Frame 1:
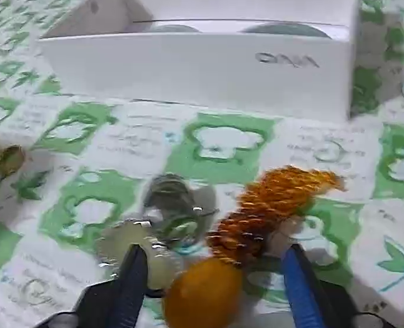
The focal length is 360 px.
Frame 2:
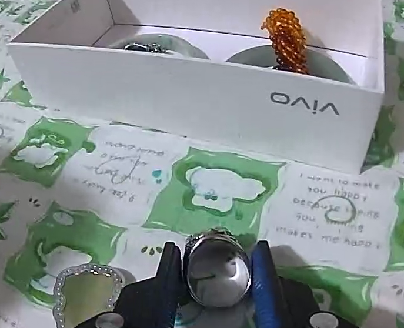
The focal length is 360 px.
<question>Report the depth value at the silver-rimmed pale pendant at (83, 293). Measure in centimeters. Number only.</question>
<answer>12.4</answer>
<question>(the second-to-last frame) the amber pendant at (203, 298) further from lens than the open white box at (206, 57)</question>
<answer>no</answer>
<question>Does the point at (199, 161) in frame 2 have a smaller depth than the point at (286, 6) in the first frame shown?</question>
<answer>yes</answer>
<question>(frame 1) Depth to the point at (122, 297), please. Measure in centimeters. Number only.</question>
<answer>8.4</answer>
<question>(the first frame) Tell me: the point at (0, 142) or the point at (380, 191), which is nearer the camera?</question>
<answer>point at (380, 191)</answer>
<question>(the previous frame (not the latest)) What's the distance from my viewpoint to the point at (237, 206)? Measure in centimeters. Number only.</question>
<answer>14.6</answer>
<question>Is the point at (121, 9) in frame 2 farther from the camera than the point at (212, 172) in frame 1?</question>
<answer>yes</answer>
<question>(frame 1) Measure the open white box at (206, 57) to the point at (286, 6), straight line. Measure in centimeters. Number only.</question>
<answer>9.4</answer>
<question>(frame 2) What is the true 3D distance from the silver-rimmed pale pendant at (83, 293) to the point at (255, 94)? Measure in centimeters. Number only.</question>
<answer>10.0</answer>
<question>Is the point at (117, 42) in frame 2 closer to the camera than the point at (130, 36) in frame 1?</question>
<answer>no</answer>
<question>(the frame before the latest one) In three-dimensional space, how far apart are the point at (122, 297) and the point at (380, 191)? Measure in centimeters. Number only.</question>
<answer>10.6</answer>
